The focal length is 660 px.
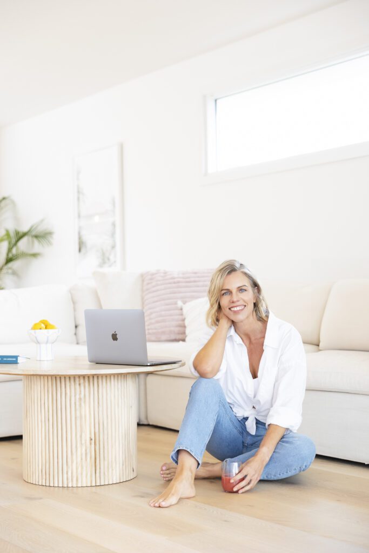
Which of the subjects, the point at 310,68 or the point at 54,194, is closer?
the point at 310,68

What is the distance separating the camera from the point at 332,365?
9.63 ft

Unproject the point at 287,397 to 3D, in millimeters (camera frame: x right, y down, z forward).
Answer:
(370, 433, 2352)

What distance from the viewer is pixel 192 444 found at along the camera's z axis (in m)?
2.29

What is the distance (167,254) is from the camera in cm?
530

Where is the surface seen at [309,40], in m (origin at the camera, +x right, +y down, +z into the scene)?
(0.83, -1.56, 4.33)

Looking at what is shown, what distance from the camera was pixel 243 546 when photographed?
5.95 ft

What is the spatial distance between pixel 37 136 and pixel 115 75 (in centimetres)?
148

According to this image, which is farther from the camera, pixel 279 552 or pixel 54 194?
pixel 54 194

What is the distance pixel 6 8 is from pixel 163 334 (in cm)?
232

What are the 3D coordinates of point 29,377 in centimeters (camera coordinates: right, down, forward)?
(-61, 40, 258)

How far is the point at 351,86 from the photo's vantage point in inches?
165

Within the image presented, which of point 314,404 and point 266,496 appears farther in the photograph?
point 314,404

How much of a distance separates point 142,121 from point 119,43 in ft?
2.77

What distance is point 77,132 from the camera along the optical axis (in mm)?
6125

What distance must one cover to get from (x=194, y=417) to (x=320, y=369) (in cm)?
86

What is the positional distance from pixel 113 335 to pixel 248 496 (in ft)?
2.56

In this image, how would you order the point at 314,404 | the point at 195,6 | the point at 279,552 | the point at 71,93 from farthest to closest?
the point at 71,93
the point at 195,6
the point at 314,404
the point at 279,552

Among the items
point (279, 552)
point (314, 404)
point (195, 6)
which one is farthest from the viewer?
point (195, 6)

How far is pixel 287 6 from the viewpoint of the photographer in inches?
165

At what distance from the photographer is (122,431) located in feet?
8.38

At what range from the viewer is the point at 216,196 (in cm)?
494

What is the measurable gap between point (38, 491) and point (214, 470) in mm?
671
